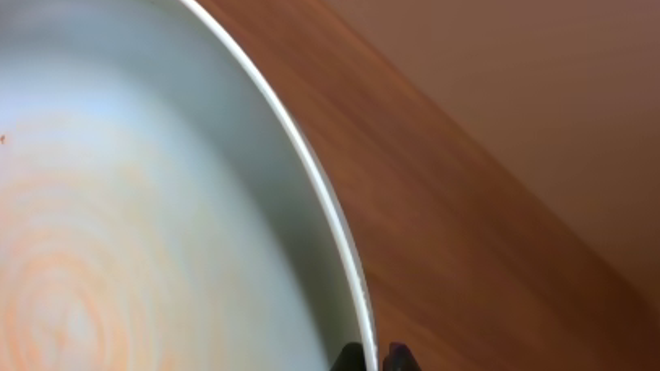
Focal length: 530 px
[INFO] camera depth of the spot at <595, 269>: 684 millimeters
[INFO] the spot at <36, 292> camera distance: 138 millimeters
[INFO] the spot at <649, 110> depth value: 498 millimeters
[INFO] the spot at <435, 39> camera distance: 492 millimeters
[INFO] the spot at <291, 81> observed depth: 432 millimeters
